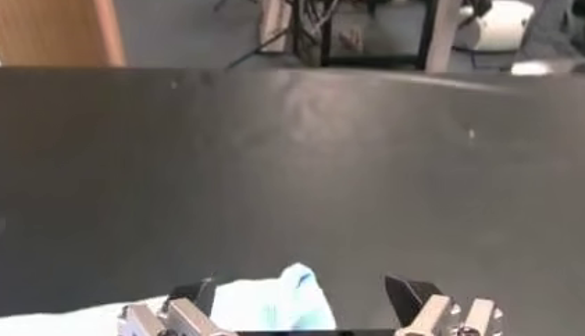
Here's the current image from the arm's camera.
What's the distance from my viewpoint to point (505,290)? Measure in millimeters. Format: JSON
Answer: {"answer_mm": 267}
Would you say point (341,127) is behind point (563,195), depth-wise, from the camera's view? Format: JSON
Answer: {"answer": true}
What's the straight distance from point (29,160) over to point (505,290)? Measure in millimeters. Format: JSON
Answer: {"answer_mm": 351}
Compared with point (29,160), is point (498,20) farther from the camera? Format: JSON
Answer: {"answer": true}
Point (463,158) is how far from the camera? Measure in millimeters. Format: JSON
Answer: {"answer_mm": 372}
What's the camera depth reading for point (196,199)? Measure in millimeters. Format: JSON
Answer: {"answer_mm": 323}
